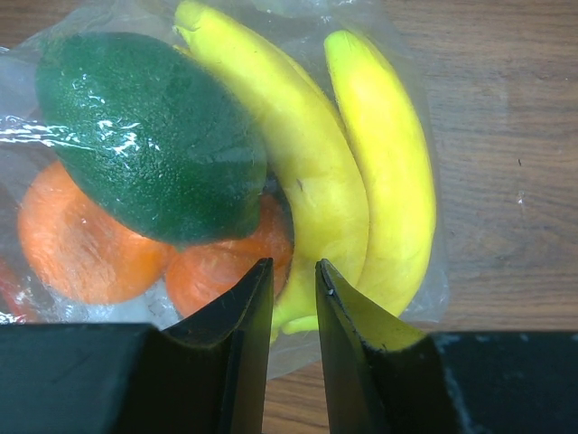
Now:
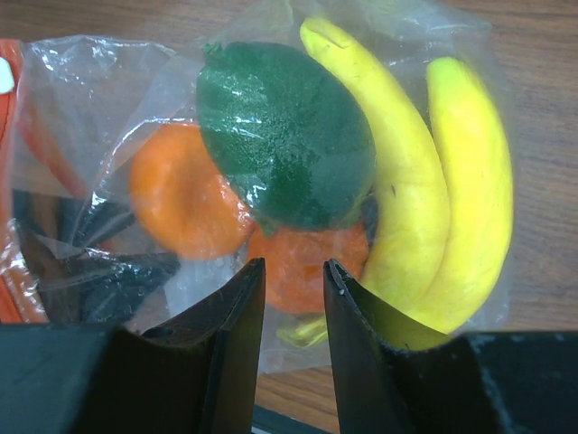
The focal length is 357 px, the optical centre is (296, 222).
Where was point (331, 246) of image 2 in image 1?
[240, 253]
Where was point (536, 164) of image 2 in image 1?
[459, 135]
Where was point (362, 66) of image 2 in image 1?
[242, 48]
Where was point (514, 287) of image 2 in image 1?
[455, 265]
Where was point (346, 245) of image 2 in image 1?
[257, 249]
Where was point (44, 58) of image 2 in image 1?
out of view
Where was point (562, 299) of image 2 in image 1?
[502, 270]
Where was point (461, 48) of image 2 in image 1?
[367, 20]
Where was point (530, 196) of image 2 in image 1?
[458, 169]
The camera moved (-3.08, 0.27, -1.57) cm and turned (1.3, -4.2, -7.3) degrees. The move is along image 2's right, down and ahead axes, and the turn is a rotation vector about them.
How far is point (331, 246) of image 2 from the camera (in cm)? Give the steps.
In image 1: (240, 253)
Lens distortion: small
Without the rotation = (240, 253) rotated by (-1.3, 4.2, 7.3) degrees = (262, 255)
Disparity in x = 262 - 331 = -69 px
Pixels from centre = 262 - 296 = -34 px
Depth = (focal length · move right - pixels from centre · move ahead) / disparity = (357 · (-3.08) - (-34) · (-1.57)) / (-69) = (-1099.56 - 53.38) / (-69) = -1152.94 / (-69) = 16.7 cm
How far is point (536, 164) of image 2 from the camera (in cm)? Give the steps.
In image 1: (459, 135)
Lens distortion: small
Without the rotation = (459, 135) rotated by (-1.3, 4.2, 7.3) degrees = (501, 164)
Disparity in x = 501 - 536 = -35 px
Pixels from centre = 501 - 296 = 205 px
Depth = (focal length · move right - pixels from centre · move ahead) / disparity = (357 · (-3.08) - 205 · (-1.57)) / (-35) = (-1099.56 - (-321.85)) / (-35) = -777.71 / (-35) = 22.2 cm
